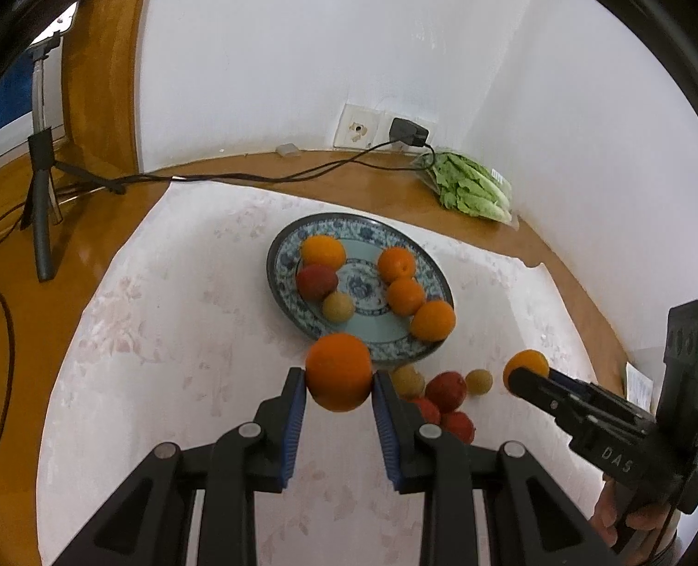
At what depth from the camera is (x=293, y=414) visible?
0.292 ft

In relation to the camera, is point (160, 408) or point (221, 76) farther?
point (221, 76)

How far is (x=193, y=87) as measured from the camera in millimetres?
264

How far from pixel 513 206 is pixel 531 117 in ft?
0.81

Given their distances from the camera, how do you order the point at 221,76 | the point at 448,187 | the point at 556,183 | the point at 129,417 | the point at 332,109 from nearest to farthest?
the point at 129,417 < the point at 221,76 < the point at 332,109 < the point at 448,187 < the point at 556,183

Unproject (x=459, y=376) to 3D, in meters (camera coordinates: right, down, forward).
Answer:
(0.083, 0.069, 0.192)

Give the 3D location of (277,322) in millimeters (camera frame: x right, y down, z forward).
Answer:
(-55, 30, 211)

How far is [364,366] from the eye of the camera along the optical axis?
107 millimetres

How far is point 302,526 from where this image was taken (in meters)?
0.12

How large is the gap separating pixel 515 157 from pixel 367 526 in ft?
2.52

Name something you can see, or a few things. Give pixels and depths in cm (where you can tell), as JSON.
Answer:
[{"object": "wooden table", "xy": [6, 275]}, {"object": "small yellow-brown fruit", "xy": [337, 306], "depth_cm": 21.1}, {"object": "blue patterned plate", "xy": [283, 247], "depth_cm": 24.9}, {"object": "black cable", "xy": [256, 175]}, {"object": "tripod", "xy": [43, 192]}, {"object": "wall charger", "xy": [409, 132], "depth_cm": 47.5}]

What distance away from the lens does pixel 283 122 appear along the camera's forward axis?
0.39 meters

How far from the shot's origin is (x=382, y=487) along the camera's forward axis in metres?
0.15

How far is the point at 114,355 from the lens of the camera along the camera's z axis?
0.15 m

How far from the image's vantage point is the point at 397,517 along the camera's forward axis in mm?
137

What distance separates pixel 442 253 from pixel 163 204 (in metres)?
0.34

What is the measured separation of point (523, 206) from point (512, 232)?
0.529ft

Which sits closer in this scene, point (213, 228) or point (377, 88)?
point (213, 228)
